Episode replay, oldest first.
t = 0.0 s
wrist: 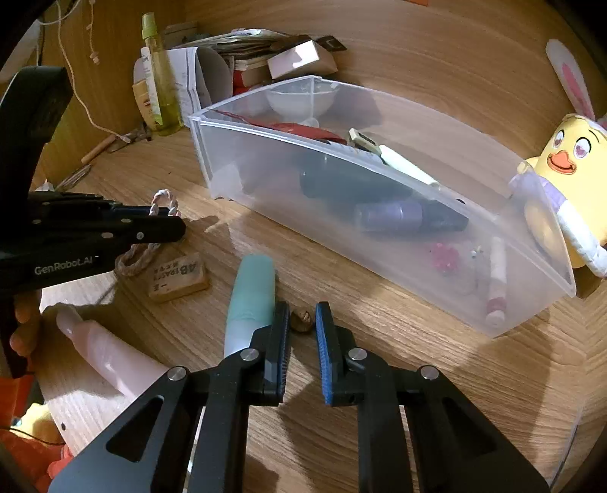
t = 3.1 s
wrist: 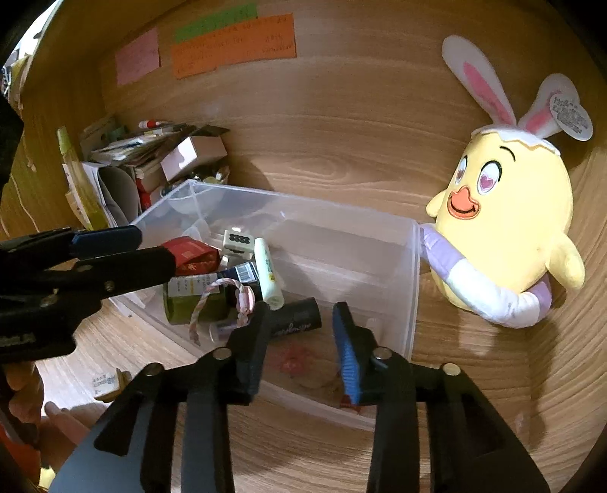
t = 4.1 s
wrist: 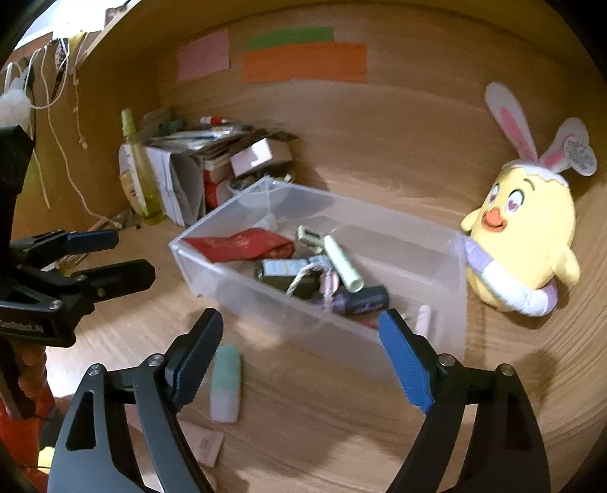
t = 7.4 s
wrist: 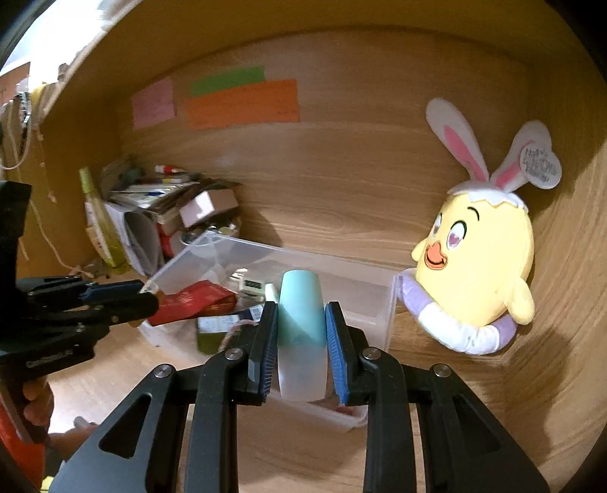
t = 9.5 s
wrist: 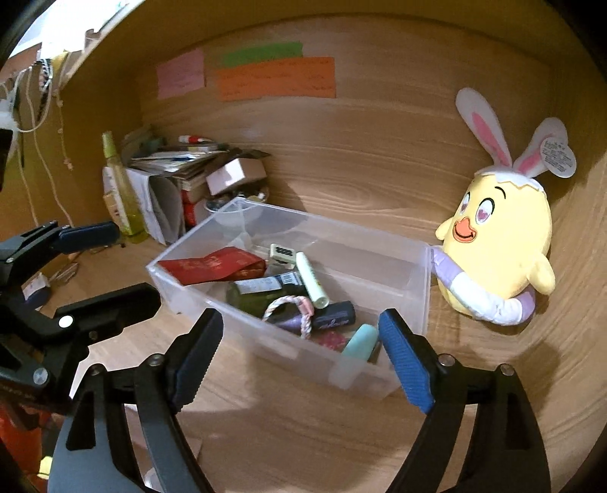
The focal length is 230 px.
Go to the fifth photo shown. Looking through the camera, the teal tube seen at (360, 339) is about 21.1 cm away.
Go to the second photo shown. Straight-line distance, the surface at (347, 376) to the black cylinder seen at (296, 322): 9.6 cm.
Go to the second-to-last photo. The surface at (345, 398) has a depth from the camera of 6.4 cm.
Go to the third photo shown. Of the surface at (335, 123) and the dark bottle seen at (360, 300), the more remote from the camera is the surface at (335, 123).
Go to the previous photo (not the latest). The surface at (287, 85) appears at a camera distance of 25.9 cm.
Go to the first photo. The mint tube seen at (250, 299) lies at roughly 12.1 cm from the camera.
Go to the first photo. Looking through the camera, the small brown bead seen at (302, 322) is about 12.2 cm away.
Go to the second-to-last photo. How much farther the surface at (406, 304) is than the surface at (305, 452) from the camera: 5.9 cm.
